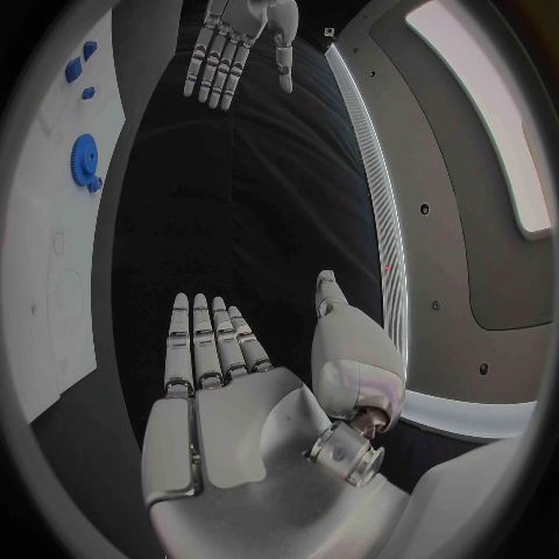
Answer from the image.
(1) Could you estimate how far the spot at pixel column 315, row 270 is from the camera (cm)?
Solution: It's about 77.1 centimetres away.
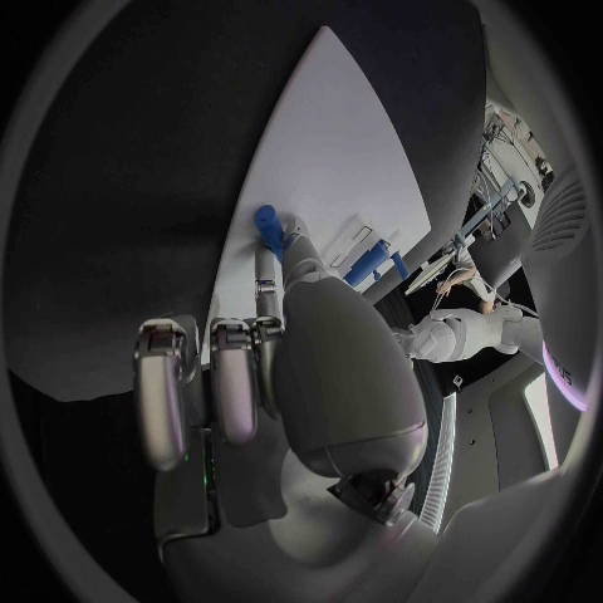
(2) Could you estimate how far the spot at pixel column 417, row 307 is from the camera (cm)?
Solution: It's about 195.9 centimetres away.
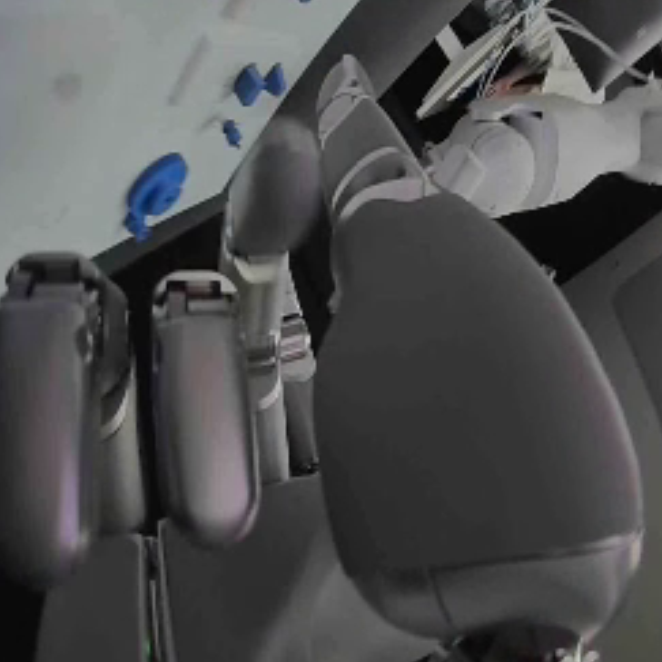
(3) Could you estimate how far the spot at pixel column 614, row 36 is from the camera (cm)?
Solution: It's about 85.7 centimetres away.
